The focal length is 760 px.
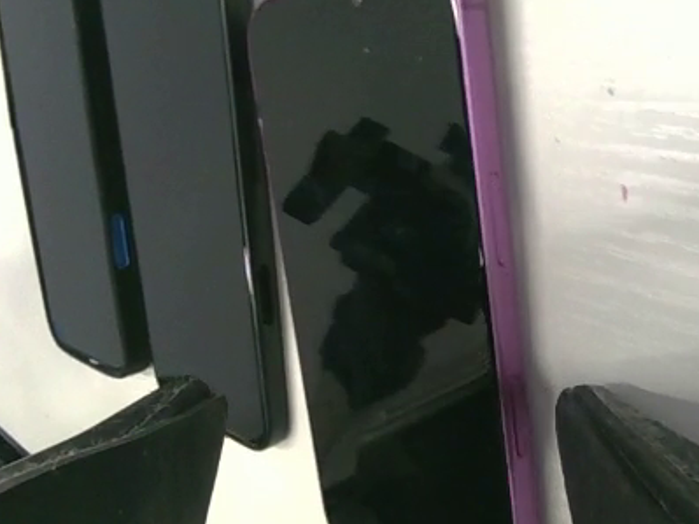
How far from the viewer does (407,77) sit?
0.160 meters

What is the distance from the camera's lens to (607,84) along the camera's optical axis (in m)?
0.133

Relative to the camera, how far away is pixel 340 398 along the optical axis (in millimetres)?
198

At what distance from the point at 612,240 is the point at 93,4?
198 mm

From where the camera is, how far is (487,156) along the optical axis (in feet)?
0.494

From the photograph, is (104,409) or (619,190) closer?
(619,190)

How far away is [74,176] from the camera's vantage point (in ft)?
0.934

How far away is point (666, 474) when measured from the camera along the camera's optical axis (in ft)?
0.304

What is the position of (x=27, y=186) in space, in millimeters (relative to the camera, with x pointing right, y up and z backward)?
(-131, 30, -321)

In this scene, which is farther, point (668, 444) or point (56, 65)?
point (56, 65)

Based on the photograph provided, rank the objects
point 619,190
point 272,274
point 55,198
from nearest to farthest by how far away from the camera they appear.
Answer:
point 619,190 → point 272,274 → point 55,198

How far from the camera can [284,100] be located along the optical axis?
0.626ft

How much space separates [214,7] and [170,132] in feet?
0.147

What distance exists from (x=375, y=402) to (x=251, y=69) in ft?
0.296

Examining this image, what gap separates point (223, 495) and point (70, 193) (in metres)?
0.125

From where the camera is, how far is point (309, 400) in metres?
0.208

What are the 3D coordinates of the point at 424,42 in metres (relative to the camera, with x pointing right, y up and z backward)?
(0.015, 0.044, -0.154)

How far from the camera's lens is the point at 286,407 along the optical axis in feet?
0.748

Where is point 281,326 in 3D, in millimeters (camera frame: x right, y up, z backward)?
(-20, -19, -223)

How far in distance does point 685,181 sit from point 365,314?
0.084 meters

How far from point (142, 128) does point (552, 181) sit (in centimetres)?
14.9

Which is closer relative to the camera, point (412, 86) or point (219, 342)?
point (412, 86)

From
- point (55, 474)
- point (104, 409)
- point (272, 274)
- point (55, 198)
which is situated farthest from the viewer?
point (104, 409)
